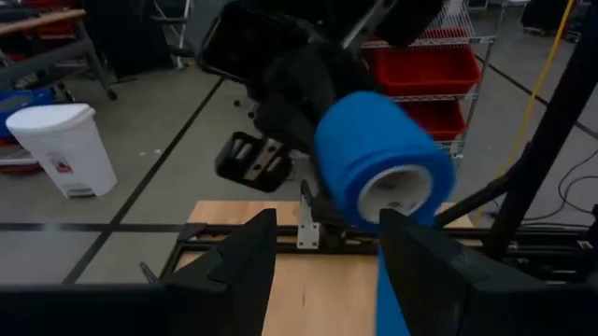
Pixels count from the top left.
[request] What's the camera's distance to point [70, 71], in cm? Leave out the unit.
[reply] 319.5
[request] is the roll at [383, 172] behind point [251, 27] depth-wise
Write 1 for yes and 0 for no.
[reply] 0
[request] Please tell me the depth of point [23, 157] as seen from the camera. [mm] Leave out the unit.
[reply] 2291
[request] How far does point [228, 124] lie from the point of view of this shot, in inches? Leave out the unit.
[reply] 114.8
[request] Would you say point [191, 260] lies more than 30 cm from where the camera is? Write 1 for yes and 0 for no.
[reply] 1
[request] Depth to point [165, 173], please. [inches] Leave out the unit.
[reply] 90.0
